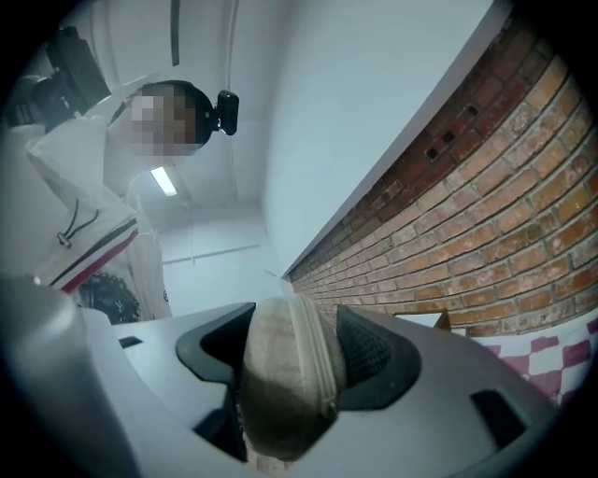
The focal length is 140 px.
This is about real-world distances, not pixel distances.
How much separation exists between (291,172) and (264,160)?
99.0 centimetres

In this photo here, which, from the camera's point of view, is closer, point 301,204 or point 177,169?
point 301,204

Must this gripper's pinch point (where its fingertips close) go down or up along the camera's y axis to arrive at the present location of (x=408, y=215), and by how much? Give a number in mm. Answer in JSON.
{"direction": "up", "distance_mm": 138}

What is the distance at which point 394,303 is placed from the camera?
1.804 ft

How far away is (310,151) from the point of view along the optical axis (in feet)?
2.41

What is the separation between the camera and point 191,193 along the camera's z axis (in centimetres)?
201.8

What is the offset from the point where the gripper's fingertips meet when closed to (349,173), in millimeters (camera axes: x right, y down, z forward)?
(207, -311, 410)

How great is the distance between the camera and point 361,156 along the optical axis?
44.1cm

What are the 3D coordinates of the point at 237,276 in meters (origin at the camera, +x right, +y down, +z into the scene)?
(-1.006, 0.634, 2.161)

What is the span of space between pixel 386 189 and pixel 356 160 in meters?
0.18

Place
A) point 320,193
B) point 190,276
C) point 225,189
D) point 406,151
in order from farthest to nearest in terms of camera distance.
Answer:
1. point 225,189
2. point 190,276
3. point 320,193
4. point 406,151

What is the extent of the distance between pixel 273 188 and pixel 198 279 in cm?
183.7

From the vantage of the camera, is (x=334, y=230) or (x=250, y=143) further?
(x=250, y=143)

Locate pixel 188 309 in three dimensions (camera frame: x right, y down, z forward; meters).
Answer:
(-1.710, 1.102, 1.711)

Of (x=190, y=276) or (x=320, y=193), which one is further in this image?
(x=190, y=276)

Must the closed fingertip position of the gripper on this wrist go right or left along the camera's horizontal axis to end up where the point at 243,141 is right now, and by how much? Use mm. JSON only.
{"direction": "left", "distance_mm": 718}

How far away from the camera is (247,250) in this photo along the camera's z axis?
2.38 meters

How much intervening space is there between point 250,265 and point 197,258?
36.03 inches

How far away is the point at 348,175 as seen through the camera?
1.722ft

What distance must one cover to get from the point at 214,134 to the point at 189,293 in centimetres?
228.3

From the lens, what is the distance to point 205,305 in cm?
181.7

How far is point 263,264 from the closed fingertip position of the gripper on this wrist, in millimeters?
2388

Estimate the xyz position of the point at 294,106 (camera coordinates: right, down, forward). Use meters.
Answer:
(-0.032, -0.879, 0.747)

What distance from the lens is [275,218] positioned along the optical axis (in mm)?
1855

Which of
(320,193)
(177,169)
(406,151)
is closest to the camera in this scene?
(406,151)

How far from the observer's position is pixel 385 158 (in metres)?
0.39

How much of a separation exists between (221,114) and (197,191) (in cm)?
245.5
